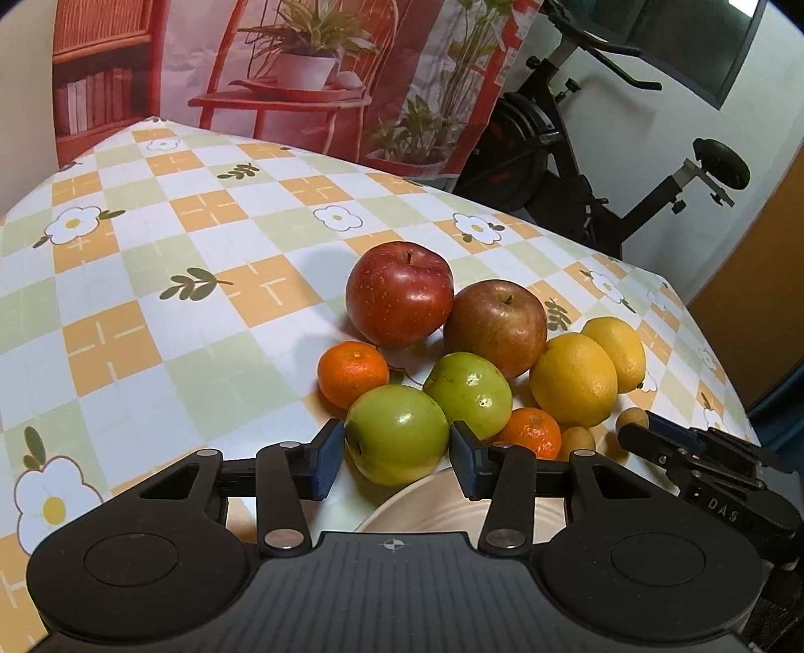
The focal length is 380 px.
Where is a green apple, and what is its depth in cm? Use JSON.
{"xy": [397, 431], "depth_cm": 14.0}
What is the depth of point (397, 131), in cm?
95.6
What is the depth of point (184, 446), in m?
0.155
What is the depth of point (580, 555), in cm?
5.1
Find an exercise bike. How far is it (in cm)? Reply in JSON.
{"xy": [506, 175], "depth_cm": 123.8}
